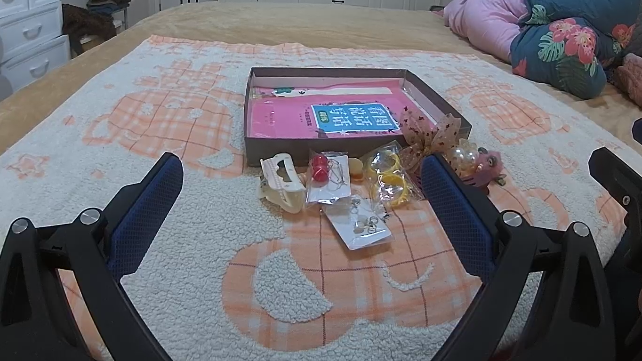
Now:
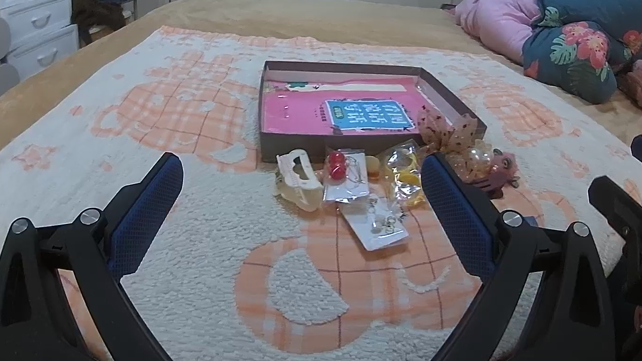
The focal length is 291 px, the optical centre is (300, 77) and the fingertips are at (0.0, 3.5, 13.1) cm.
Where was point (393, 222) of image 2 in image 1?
[375, 222]
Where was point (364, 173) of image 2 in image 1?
[346, 175]
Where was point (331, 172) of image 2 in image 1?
[313, 174]
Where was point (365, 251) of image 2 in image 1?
[348, 250]
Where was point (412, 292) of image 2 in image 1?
[395, 290]
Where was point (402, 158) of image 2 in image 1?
[385, 160]
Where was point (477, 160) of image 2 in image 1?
[461, 159]
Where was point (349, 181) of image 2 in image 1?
[331, 182]
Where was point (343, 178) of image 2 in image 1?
[326, 180]
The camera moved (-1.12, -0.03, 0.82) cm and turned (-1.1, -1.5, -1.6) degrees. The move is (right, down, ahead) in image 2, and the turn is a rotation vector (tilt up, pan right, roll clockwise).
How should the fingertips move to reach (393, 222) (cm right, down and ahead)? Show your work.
Match in image 1: (375, 222)
Lens distortion: too large to triangulate
Estimated depth ≈ 21.5 cm
Right of the camera ≈ 7.9 cm
Down from the camera ≈ 12.3 cm
Offset = (right, down, depth) - fingertips = (7.9, 12.3, 21.5) - (0.0, 3.5, 13.1) = (7.9, 8.8, 8.4) cm
If I closed now, would that point be between the fingertips? no
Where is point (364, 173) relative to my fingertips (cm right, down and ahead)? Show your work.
Match in image 1: (346, 175)
Lens distortion: too large to triangulate
Estimated depth ≈ 26.1 cm
Right of the camera ≈ 6.0 cm
Down from the camera ≈ 9.2 cm
Offset = (right, down, depth) - fingertips = (6.0, 9.2, 26.1) - (0.0, 3.5, 13.1) = (6.0, 5.7, 13.0) cm
If I closed now, would that point be between the fingertips? no
